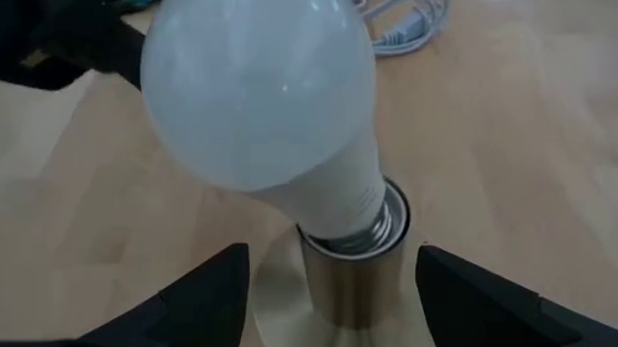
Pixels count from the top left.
As seen in the photo, which lies farther from the camera: point (36,63) or point (208,94)? point (36,63)
How far off is point (546,121) from point (208,251), in centimeters? A rough figure will do. approx. 23 cm
Point (208,94) from point (76,200), distance, in centimeters? A rough figure will do. approx. 23 cm
Please compare point (14,263) and point (546,121) and say which is nearer to the camera. point (14,263)
What's the depth of point (310,57) in this frame, in centimeters? A rough figure will do. approx. 8 cm
depth of point (76,200)
Measure in centimeters. A rough figure will do. approx. 26 cm
